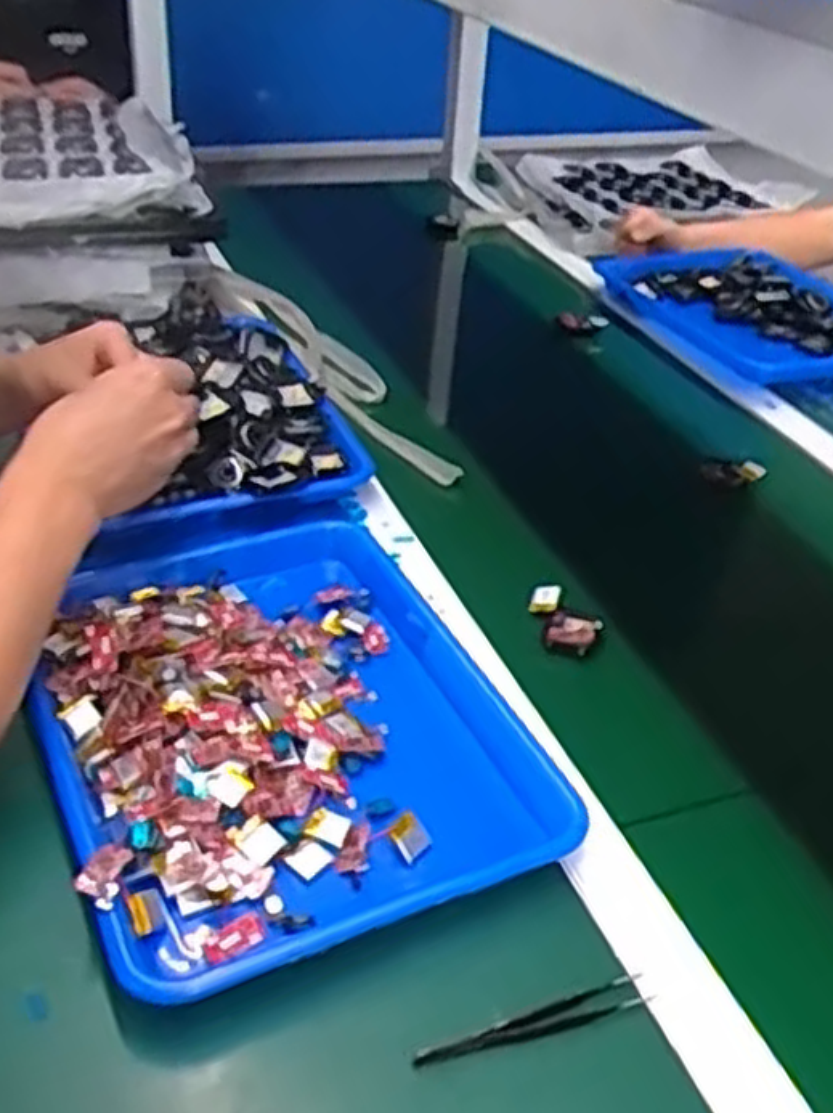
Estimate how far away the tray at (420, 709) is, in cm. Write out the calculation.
Opposite edges: (102, 958), (567, 779)
Real size ≈ 29.6 cm
Size in the image = sqrt((567 - 102)^2 + (958 - 779)^2) = 498 px
Focal length ≈ 1100 px
Distance = focal length * real size / size in the image = 1100 * 29.6 / 498 = 65.4 cm
